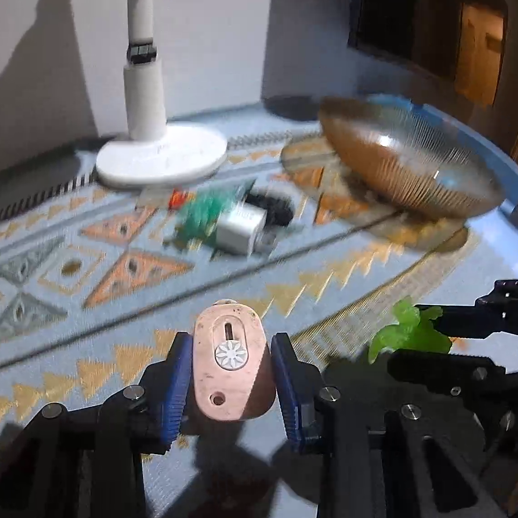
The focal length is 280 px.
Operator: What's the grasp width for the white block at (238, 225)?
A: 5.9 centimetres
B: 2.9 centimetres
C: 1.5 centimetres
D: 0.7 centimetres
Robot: B
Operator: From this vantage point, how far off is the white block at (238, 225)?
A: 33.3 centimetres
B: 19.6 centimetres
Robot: B
